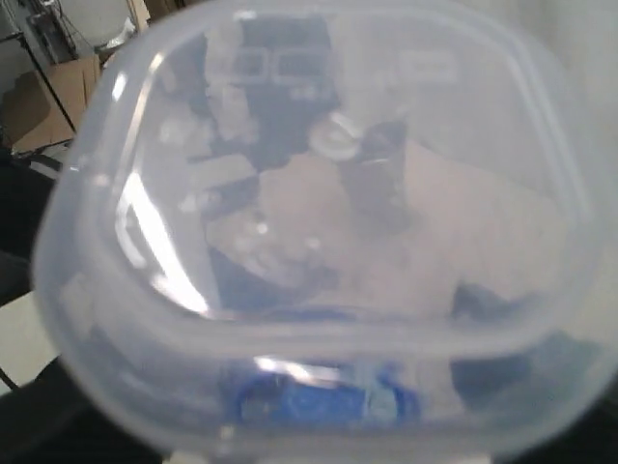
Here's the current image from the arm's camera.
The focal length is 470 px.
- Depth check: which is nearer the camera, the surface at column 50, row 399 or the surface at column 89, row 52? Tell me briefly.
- The surface at column 50, row 399 sits closer.
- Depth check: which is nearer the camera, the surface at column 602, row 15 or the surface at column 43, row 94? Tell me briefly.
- The surface at column 602, row 15 sits closer.
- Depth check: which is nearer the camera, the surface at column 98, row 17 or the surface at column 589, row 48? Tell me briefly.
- The surface at column 589, row 48 sits closer.
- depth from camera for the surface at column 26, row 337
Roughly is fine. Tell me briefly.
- Its depth is about 0.57 metres.
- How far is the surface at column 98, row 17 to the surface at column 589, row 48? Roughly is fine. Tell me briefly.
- That's roughly 1.80 metres.
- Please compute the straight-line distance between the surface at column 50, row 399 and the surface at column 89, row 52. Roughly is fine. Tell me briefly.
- It comes to 2.02 metres.
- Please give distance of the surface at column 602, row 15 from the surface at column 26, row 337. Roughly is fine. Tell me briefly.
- That's roughly 0.68 metres.
